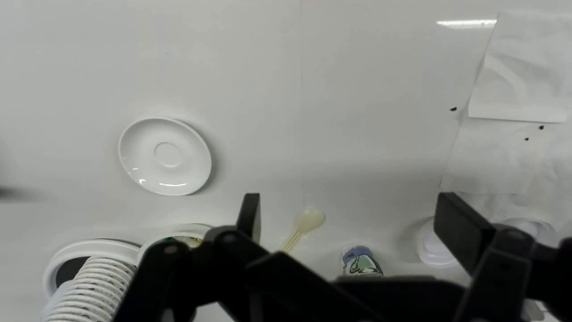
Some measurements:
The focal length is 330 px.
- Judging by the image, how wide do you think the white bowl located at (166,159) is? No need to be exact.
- 0.12m
